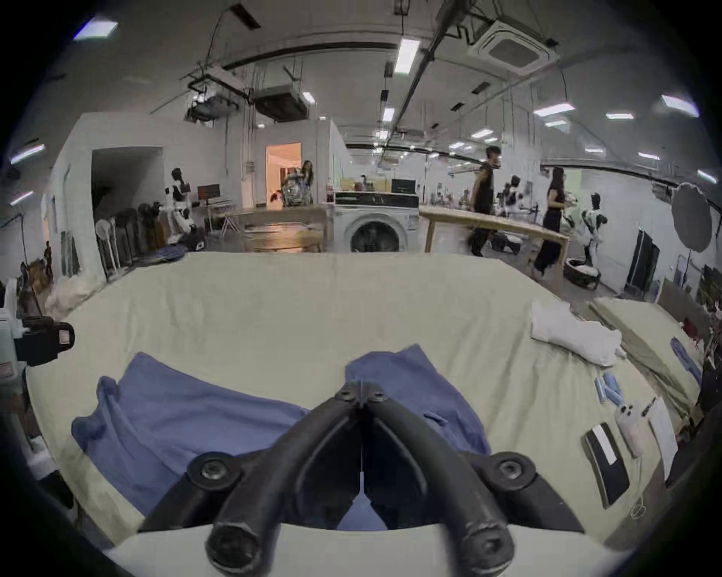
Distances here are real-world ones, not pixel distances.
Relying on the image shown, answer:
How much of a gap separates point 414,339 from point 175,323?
587mm

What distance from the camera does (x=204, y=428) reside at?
0.694 feet

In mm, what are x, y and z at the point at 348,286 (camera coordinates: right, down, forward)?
(-37, -8, 637)

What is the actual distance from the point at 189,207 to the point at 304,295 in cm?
400.1

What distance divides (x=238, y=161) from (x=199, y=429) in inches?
259.70

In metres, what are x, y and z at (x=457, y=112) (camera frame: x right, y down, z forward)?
(3.545, -6.446, 5.529)

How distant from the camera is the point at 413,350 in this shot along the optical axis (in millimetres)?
383

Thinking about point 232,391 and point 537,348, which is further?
point 537,348

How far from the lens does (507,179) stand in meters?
4.811

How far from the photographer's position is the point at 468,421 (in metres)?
0.238

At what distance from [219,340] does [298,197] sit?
4.666 ft

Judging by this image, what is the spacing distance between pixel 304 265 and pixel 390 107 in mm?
6898

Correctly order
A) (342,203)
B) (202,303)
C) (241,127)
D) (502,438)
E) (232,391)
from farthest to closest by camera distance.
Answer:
(241,127), (342,203), (202,303), (232,391), (502,438)

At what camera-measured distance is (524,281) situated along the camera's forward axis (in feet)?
2.392

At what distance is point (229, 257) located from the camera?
2.948 feet

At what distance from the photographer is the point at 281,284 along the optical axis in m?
0.637

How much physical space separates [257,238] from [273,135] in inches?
215.01

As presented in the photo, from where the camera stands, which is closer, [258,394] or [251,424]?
[251,424]

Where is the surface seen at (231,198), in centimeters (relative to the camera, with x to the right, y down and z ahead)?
(-366.9, -257.5, 502.4)

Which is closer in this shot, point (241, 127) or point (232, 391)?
point (232, 391)

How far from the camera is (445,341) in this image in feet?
1.362

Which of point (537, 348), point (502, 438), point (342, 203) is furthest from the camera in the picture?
point (342, 203)

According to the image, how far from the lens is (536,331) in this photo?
409 mm
